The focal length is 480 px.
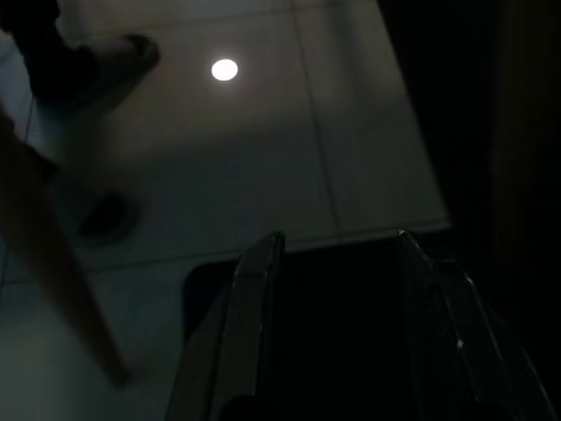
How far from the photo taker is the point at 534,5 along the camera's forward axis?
0.366 m

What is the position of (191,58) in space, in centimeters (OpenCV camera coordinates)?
(-19.0, -32.4, 102.3)

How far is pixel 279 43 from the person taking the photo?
40.19 inches

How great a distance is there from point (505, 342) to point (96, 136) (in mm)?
976

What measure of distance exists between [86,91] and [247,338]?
3.341 feet

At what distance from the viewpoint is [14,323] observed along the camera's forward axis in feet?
2.620

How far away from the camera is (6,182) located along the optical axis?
1.277ft

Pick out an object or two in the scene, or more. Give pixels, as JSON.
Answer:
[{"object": "pale tiled floor", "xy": [222, 156]}]

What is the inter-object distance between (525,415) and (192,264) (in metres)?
0.781

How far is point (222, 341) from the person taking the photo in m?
0.075

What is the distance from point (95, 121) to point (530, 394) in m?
1.007

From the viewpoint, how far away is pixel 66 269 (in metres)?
0.499

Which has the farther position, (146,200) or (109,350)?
(146,200)

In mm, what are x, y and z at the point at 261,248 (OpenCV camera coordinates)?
(-4, 8, 98)

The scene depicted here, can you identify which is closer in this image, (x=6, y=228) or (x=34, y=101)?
(x=6, y=228)

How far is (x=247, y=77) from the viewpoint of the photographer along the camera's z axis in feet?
3.233

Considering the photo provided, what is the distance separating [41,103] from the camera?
38.75 inches

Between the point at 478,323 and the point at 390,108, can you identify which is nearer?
the point at 478,323
